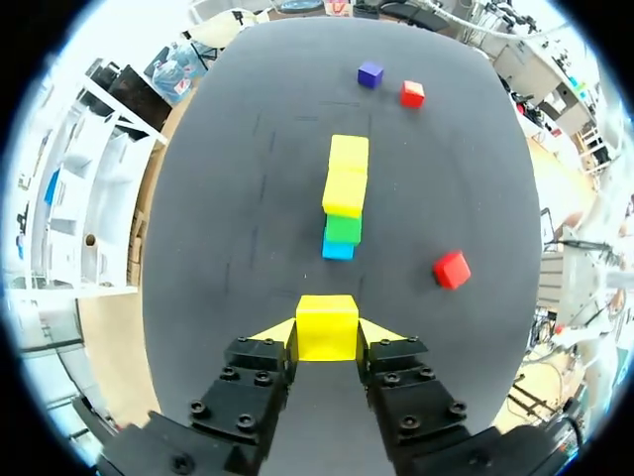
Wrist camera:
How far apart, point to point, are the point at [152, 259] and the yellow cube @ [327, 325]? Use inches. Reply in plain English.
~12.6 in
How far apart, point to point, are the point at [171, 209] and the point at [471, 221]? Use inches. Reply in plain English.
~17.1 in
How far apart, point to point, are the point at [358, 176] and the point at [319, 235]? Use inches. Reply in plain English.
~4.0 in
